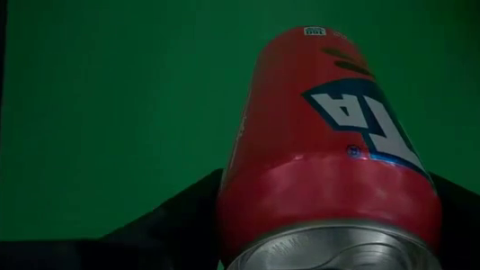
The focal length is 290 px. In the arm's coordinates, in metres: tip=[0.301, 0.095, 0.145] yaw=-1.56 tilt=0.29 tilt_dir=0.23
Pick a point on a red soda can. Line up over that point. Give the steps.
Red soda can: pixel (332, 139)
Where the gripper would land: (312, 179)
Error right in the picture ≈ 0.003 m
Error up in the picture ≈ 0.019 m
Picture right, in the arm's axes = (cos(yaw), sin(yaw)) = (cos(-1.56), sin(-1.56)) = (0.011, -1.000)
Picture up, in the arm's axes = (-sin(yaw), cos(yaw)) = (1.000, 0.011)
Move = error right × picture right + error up × picture up = 0.003 × (0.011, -1.000) + 0.019 × (1.000, 0.011) = (0.019, -0.003) m
Goal = tip + move = (0.301, 0.095) + (0.019, -0.003) = (0.320, 0.092) m
Length of the move = √(0.019² + (-0.003)²) = 0.019 m
Already lined up (within 0.02 m)? 0.019 < 0.02, so yes
